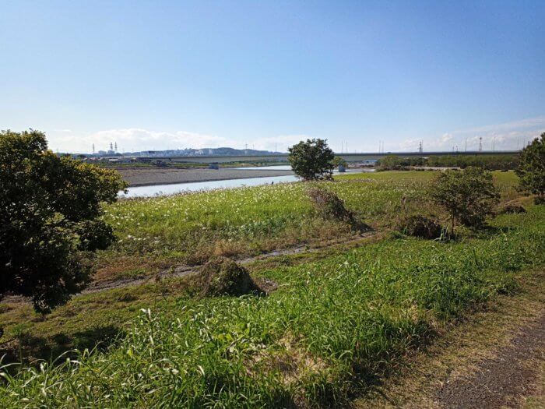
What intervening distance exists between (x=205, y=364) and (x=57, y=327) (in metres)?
5.99

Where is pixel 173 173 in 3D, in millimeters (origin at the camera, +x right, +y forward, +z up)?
(-22586, 75000, 7086)

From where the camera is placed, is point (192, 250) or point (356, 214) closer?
point (192, 250)

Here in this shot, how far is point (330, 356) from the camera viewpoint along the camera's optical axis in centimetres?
418

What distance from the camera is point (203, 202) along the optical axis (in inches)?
1000

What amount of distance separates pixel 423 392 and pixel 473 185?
1371cm

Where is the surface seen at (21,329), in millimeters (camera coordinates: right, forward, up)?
(-5814, 7633, -2903)

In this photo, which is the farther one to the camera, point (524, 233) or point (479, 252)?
point (524, 233)

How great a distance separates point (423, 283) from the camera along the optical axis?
20.9 feet

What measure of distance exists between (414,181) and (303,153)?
1716cm

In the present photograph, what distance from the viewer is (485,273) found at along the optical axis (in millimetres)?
7578

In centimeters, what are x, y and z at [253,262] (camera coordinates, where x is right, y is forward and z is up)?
(-71, 1233, -215)

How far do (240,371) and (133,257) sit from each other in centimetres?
1056

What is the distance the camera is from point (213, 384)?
3514mm

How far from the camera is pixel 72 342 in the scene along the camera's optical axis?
6.84m

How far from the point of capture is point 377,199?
26.2 meters

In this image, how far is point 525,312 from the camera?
5.92 meters

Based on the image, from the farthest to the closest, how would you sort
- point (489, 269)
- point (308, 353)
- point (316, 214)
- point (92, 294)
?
point (316, 214) > point (92, 294) > point (489, 269) > point (308, 353)

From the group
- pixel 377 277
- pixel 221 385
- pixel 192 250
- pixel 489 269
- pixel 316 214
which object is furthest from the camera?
pixel 316 214

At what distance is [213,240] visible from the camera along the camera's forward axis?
15195 millimetres

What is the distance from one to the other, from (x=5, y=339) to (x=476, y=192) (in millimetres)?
17419

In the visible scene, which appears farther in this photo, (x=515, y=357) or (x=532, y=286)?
(x=532, y=286)

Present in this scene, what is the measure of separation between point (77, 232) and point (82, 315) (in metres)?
2.11
